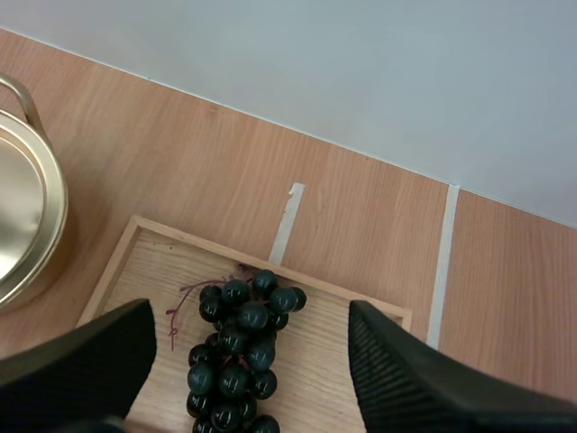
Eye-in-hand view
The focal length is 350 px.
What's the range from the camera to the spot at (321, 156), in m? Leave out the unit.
0.374

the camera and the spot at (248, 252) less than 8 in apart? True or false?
false

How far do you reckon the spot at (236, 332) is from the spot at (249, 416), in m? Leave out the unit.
0.060

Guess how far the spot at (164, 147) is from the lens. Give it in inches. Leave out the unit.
13.9

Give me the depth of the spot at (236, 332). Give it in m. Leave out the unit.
0.247

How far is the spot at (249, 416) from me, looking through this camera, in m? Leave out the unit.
0.246

